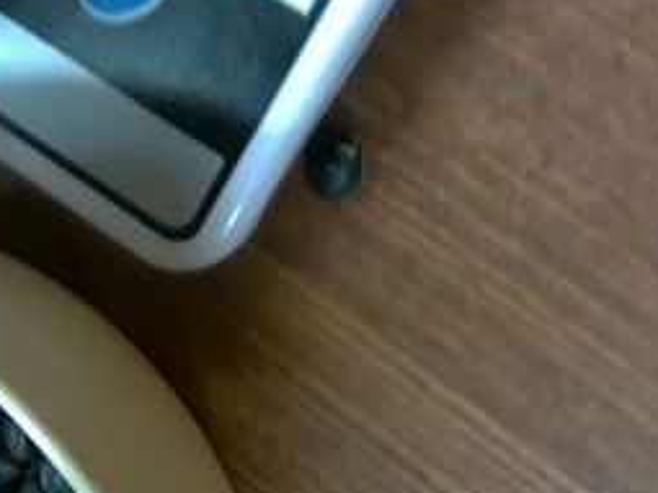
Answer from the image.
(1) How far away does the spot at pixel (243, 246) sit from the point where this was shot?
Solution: 0.149 m
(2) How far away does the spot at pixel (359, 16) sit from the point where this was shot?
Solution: 0.120 m
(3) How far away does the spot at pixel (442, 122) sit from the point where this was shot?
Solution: 0.139 m
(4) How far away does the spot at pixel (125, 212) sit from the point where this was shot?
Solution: 0.134 m
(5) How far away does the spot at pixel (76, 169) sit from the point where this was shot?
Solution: 0.134 m
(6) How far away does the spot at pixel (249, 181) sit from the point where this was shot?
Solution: 0.129 m
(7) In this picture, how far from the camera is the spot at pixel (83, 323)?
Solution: 0.128 m
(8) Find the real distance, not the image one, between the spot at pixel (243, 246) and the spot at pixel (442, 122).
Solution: 0.038 m
